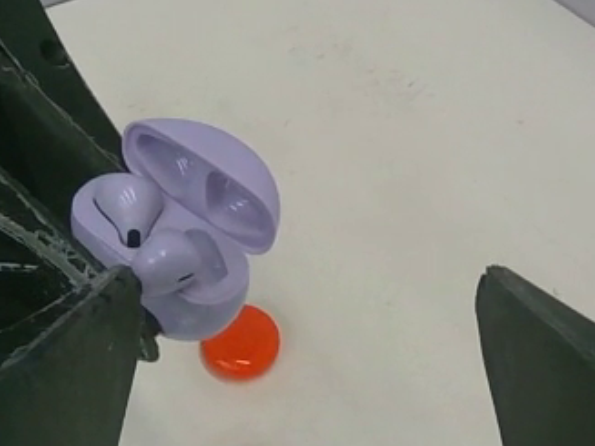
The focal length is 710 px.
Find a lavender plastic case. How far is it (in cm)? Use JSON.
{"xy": [219, 188], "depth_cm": 16.9}
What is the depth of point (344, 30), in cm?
67.5
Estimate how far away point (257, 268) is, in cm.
48.9
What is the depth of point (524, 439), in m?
0.119
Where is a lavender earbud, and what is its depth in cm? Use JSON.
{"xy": [130, 201], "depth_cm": 16.8}
